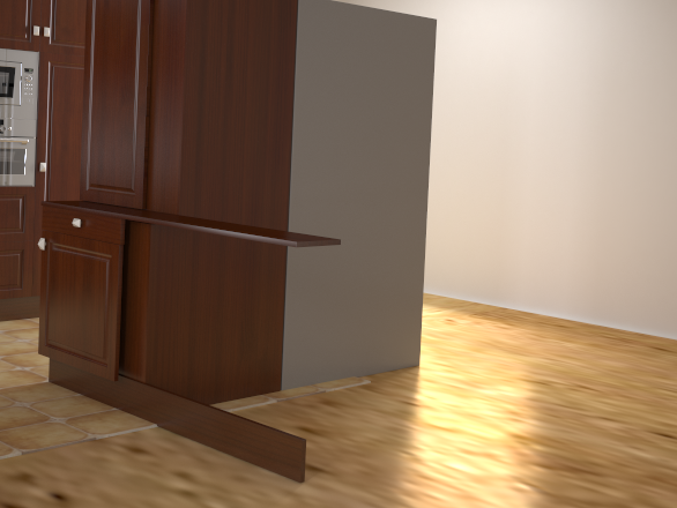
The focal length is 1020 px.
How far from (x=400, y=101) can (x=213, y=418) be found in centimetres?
190

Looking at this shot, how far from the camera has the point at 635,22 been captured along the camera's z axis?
20.6 ft

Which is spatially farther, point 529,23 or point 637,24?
point 529,23

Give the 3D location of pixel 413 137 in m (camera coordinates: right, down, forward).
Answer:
(0.37, -0.57, 5.02)

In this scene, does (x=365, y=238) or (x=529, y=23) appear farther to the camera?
(x=529, y=23)

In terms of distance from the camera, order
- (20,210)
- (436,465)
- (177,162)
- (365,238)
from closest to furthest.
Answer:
(436,465) → (177,162) → (365,238) → (20,210)

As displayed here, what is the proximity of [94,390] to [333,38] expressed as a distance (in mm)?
1832

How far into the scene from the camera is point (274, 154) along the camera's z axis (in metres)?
4.43

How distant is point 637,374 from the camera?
5.19 m

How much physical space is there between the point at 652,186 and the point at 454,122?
170 centimetres

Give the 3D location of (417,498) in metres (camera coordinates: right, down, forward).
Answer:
(0.26, 0.79, 3.35)

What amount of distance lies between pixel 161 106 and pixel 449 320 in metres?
2.94

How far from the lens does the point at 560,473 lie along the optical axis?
3.62 meters

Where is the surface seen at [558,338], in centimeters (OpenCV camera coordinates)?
(131, 51, 606)

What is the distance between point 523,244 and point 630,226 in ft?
2.80

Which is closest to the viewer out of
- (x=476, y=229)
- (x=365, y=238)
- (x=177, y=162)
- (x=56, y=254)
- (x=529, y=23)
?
(x=177, y=162)

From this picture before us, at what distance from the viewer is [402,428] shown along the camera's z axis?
4.12 metres

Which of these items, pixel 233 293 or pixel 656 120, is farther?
pixel 656 120

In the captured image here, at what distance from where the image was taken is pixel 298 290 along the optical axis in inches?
182

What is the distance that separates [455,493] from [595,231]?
356 centimetres

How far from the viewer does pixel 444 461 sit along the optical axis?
3729mm

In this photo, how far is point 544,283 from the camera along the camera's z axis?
690cm

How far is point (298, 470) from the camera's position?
11.4ft
